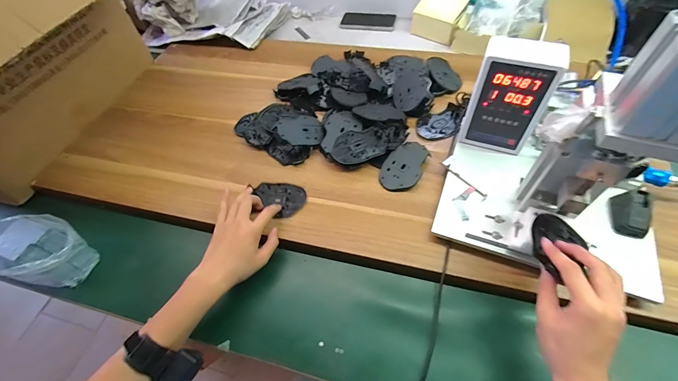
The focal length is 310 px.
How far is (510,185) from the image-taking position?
1.744ft

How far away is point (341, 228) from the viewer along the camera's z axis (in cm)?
54.8

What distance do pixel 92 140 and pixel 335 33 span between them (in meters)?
0.702

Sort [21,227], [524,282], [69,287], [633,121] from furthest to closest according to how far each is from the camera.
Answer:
1. [69,287]
2. [21,227]
3. [524,282]
4. [633,121]

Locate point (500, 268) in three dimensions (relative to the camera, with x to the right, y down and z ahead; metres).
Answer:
(0.240, 0.116, 0.467)

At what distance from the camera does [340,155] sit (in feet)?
1.954

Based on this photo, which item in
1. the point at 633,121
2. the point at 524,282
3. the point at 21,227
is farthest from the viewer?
the point at 21,227

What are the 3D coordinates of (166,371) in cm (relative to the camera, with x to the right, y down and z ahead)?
(-21.6, 22.6, 39.4)

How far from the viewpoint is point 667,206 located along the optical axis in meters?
0.519

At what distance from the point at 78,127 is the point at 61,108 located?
7.6 centimetres

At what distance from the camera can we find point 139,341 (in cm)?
40.7

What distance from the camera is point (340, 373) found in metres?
0.443

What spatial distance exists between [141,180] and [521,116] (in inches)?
28.20

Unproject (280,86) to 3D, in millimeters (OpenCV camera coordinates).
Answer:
(-139, -247, 743)

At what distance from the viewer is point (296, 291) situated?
20.23 inches

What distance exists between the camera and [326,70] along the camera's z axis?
769mm

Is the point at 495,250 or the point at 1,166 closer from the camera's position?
the point at 495,250

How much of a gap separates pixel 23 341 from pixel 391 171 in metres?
1.719

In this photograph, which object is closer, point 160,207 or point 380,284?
point 380,284

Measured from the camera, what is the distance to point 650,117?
25.9 cm

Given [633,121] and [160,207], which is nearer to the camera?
[633,121]

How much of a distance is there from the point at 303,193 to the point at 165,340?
0.305 meters

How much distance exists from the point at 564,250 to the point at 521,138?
0.234 m
